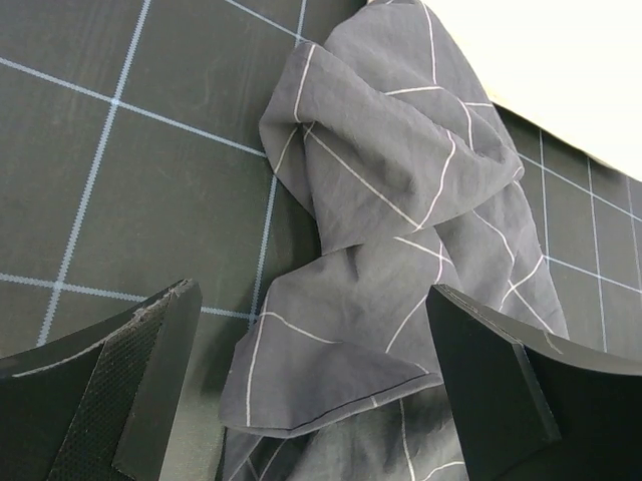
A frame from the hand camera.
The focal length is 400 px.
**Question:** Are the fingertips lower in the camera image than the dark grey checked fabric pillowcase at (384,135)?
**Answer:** yes

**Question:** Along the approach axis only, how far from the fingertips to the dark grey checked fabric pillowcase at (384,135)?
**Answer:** 4.1 inches

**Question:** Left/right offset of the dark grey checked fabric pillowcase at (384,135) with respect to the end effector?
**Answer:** 1.5 inches right

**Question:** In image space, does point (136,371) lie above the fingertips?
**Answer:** no

